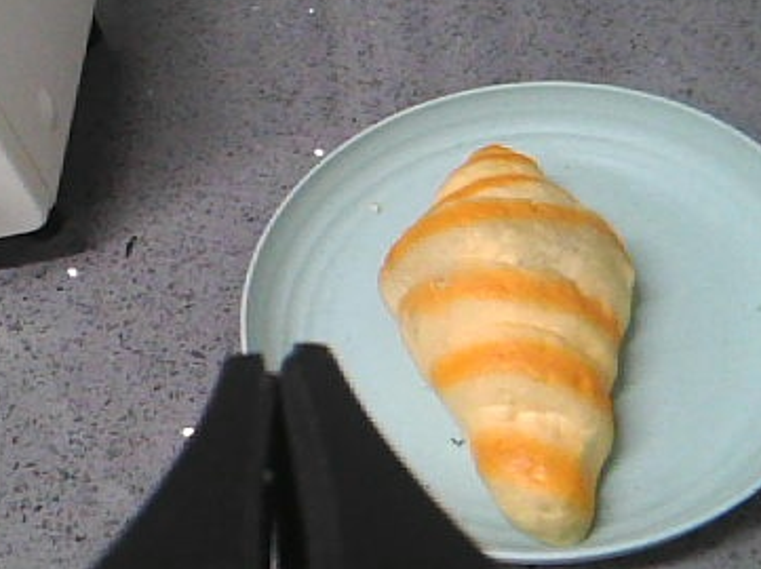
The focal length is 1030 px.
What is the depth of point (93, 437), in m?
0.384
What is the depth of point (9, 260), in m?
0.466
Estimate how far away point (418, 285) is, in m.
0.348
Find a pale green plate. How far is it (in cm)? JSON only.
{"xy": [743, 317], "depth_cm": 34.8}
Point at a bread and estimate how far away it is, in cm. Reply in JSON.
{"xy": [509, 283], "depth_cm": 32.9}
